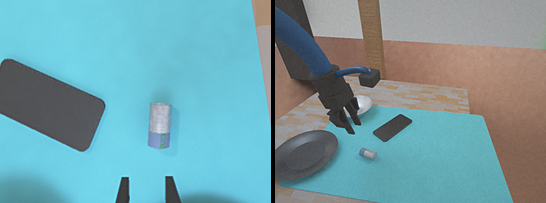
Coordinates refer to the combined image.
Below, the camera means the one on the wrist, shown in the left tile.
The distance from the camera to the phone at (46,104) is 293 millimetres.
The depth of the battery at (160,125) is 252 millimetres.
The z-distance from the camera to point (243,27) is 248 millimetres.
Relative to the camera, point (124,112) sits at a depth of 285 millimetres.
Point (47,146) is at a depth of 308 millimetres.
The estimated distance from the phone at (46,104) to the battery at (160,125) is 149 millimetres.
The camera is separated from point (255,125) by 259 millimetres.
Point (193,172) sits 278 millimetres from the camera.
